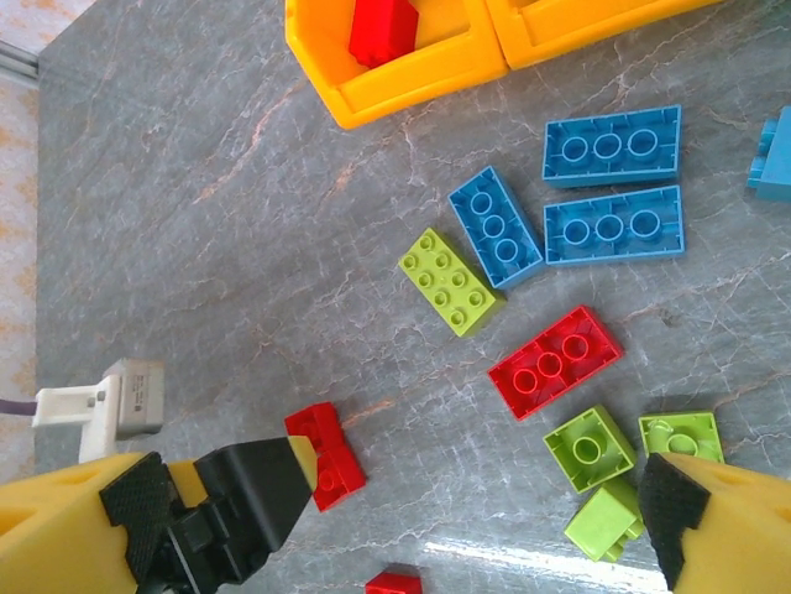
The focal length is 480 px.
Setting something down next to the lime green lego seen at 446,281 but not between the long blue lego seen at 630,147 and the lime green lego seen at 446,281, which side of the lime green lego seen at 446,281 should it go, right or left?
left
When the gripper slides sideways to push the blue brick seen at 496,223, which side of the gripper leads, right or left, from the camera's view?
right
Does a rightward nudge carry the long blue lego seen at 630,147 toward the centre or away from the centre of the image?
away from the centre
